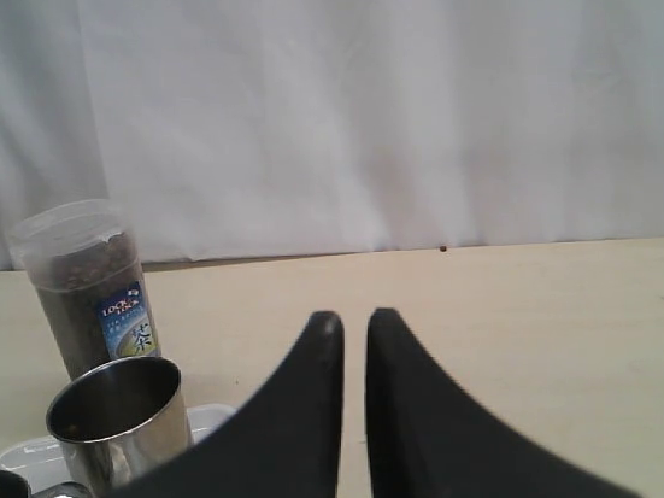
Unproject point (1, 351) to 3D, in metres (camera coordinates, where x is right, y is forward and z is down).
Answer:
(-0.340, 0.626, 0.105)

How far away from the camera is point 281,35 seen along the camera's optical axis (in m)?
0.63

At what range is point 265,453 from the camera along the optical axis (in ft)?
0.22

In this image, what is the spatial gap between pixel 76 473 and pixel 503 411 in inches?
11.48

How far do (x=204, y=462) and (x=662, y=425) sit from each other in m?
0.44

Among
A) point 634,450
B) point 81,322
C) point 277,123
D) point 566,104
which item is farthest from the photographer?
point 277,123

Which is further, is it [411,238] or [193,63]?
[411,238]

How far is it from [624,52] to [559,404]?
14.33 inches

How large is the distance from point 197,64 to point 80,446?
1.440ft

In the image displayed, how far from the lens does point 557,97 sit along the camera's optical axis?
619 millimetres

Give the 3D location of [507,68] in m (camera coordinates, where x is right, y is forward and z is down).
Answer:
(0.183, 0.612, -0.188)

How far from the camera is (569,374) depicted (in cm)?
47.8

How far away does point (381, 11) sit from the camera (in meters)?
0.60

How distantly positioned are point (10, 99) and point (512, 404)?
2.123 feet

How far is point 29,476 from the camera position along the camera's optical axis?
0.44 m

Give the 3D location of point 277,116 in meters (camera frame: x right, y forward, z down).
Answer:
(-0.062, 0.670, -0.151)

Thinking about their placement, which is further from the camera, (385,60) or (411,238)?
(411,238)

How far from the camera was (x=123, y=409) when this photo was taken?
1.417 feet

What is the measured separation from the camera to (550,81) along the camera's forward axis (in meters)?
0.61

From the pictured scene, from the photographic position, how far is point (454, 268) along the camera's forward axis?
0.67 m

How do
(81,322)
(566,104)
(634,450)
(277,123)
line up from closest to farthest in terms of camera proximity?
(634,450) < (81,322) < (566,104) < (277,123)

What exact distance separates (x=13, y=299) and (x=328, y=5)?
515 mm

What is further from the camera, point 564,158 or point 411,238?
point 411,238
